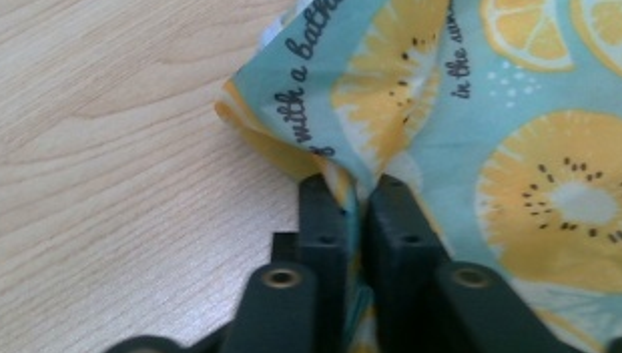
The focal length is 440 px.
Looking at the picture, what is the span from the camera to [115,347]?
60 mm

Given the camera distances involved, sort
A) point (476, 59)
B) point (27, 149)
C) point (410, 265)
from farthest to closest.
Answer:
point (27, 149), point (476, 59), point (410, 265)

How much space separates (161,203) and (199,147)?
0.061 feet

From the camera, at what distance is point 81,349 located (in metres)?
0.103

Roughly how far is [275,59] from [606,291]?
0.081 metres

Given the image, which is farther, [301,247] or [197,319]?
[197,319]

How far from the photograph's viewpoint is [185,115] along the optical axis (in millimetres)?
124

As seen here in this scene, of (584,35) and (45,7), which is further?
(45,7)

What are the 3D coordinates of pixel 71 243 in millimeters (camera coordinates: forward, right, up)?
(112, -63, -18)

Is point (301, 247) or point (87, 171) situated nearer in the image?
point (301, 247)

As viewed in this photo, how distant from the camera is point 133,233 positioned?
11.3 cm

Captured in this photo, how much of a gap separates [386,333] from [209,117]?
0.076m

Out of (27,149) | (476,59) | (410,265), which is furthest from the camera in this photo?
(27,149)

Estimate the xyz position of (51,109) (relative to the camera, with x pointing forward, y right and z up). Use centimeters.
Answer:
(12.5, -7.6, 2.0)

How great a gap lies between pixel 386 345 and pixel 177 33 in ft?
0.353

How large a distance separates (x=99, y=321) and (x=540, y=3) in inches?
5.26

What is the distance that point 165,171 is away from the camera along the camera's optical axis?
0.388 feet

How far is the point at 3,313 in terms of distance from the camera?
0.106 meters

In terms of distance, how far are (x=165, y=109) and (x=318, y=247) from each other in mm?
73

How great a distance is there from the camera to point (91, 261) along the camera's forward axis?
0.110 meters

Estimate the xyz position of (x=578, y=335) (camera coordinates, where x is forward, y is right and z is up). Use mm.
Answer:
(82, 51, -30)

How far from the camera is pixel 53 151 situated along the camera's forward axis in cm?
12.1

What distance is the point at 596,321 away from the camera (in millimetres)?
83
